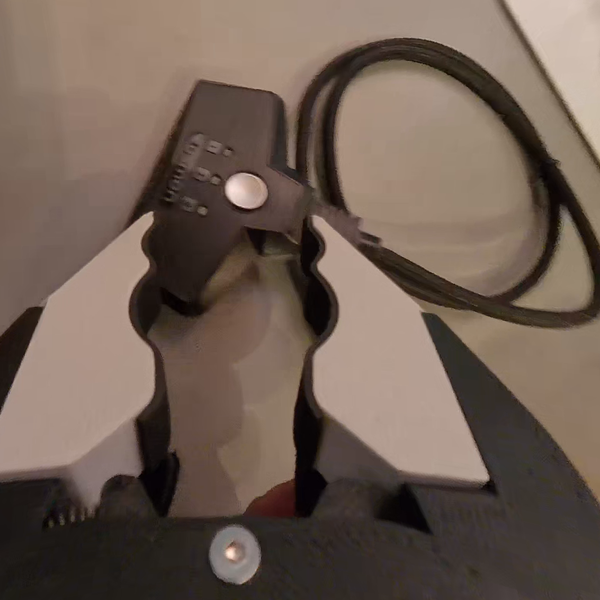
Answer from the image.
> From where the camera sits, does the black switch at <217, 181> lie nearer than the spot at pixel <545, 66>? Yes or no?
yes
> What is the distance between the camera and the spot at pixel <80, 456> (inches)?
The depth is 2.4 in.
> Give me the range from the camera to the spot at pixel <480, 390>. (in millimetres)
83 mm, roughly.
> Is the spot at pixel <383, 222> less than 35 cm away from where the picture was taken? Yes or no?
yes
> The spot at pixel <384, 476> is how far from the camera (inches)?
Roughly 2.7 in from the viewpoint.
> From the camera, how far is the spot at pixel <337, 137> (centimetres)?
It's roughly 20.8 cm from the lens.
